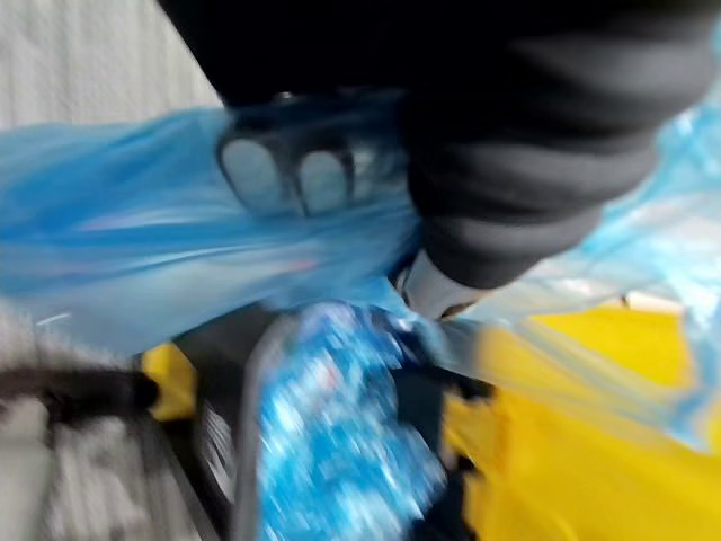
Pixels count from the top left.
Report the depth value at point <637, 157>. [metres] Format: JSON
Answer:
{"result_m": 0.052}
Report the depth value at point <285, 124>. [metres] Format: JSON
Answer:
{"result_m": 0.085}
Report the depth value at point <192, 204>. [metres] Format: JSON
Answer:
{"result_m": 0.103}
Report the depth value at point <366, 257>. [metres] Format: JSON
Answer:
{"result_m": 0.109}
Report the depth value at point <453, 452>. [metres] Format: JSON
Answer:
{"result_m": 0.423}
Report the depth value at point <448, 250>. [metres] Format: JSON
Answer:
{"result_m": 0.073}
Estimate the distance that separates point <448, 250> and point <192, 204>. [metres] Format: JSON
Answer:
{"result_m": 0.079}
